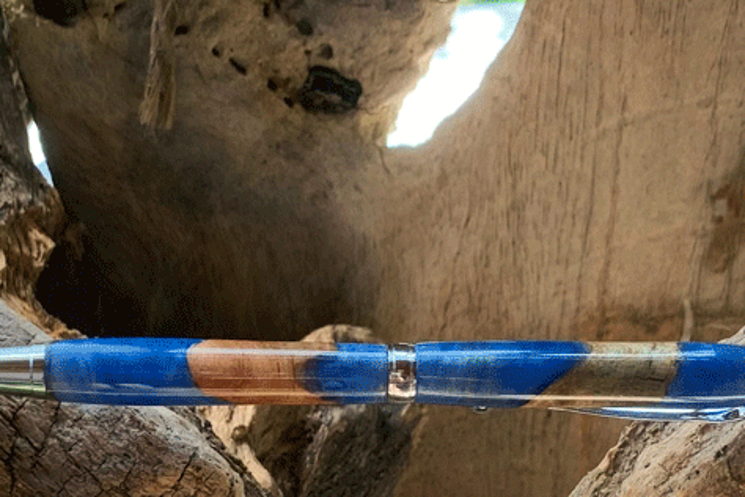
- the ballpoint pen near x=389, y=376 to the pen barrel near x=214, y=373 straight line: 1 in
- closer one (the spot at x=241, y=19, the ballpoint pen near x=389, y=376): The ballpoint pen near x=389, y=376
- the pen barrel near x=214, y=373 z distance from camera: 11 in
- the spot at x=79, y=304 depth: 18 in
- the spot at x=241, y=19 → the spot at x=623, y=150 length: 3 in
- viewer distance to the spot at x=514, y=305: 16 in
